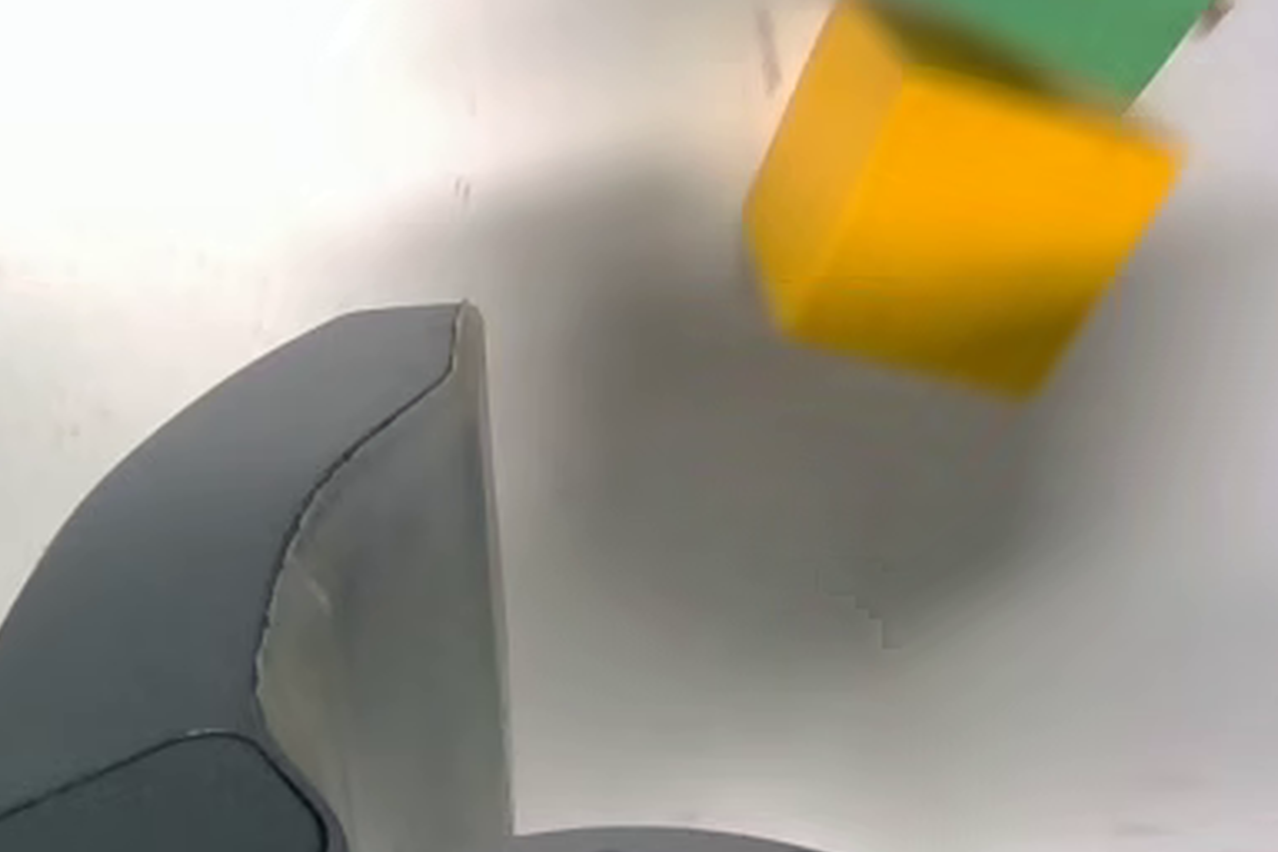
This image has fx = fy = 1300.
Quick check: width of the yellow cube?

Around 5 centimeters.

How far off is the yellow cube from whoever took this picture?

Around 17 centimeters.

